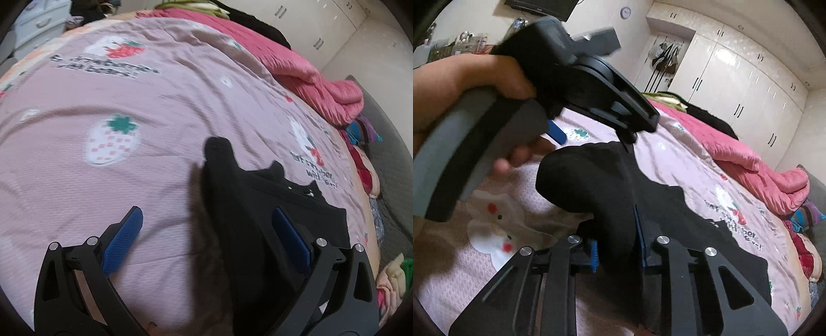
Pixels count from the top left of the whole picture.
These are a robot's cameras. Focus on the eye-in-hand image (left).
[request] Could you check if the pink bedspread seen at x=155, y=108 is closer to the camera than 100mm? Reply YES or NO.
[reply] NO.
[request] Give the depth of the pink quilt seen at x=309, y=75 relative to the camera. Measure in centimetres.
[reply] 66.1cm.
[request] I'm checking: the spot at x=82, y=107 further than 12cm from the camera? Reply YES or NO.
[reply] YES.
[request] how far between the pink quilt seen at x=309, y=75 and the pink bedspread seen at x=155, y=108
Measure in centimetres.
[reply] 91.2cm.
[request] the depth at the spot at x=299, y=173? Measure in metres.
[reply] 0.303m.
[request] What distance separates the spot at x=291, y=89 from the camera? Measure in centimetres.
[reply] 71.3cm.
